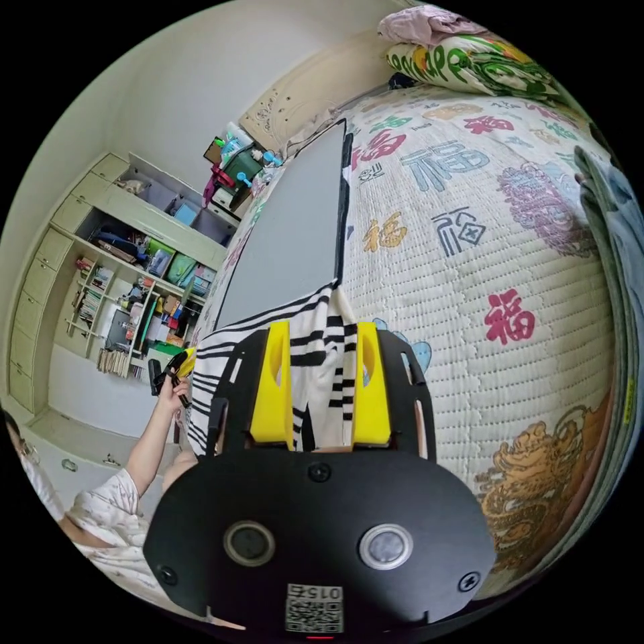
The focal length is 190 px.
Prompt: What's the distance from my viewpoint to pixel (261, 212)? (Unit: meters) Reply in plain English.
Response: The camera is separated from pixel (261, 212) by 0.755 m.

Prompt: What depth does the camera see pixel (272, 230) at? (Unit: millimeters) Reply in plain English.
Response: The range from the camera to pixel (272, 230) is 506 mm.

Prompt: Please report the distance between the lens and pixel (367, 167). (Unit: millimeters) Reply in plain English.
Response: The distance from the camera to pixel (367, 167) is 333 mm.

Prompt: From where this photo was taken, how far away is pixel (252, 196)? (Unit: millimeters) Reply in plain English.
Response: From the lens, pixel (252, 196) is about 1501 mm away.

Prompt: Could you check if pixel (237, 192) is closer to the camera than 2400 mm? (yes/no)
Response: Yes

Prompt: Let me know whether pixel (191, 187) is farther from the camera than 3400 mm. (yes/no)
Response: No

